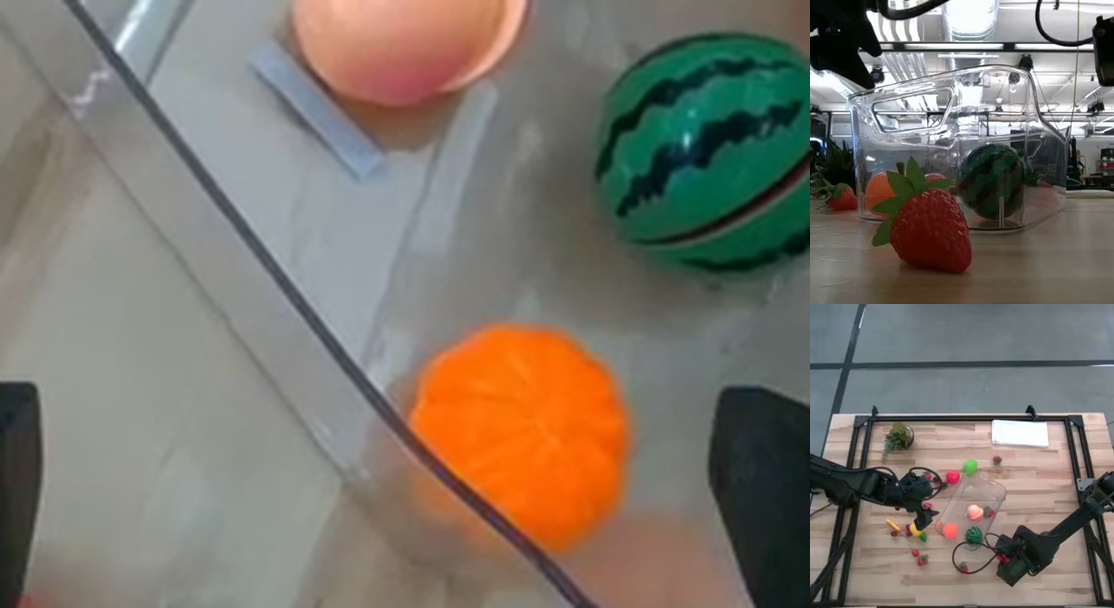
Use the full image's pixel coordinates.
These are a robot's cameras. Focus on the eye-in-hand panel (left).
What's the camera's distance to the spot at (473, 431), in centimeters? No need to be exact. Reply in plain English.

Measured from the camera, the spot at (473, 431) is 25 cm away.

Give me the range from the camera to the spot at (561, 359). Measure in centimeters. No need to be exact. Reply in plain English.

In this image, the depth of the spot at (561, 359) is roughly 25 cm.

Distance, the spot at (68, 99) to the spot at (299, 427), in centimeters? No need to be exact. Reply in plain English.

In the real scene, the spot at (68, 99) and the spot at (299, 427) are separated by 10 cm, point to point.

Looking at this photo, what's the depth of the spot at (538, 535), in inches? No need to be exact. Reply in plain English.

The spot at (538, 535) lies at roughly 10 in from the camera.

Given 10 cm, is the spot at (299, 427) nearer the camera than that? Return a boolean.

false

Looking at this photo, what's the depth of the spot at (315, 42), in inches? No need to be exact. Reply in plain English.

The distance between the lens and the spot at (315, 42) is 11 in.

